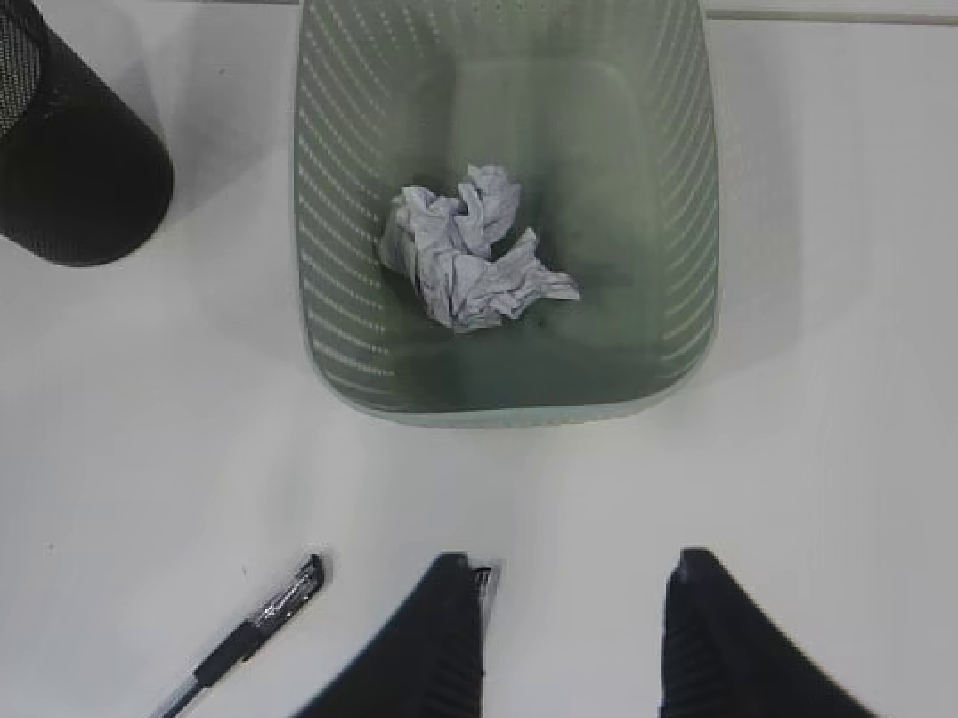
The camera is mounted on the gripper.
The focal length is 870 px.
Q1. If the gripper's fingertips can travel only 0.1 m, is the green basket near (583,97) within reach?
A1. No.

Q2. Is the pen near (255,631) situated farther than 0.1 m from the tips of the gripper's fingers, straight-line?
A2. Yes.

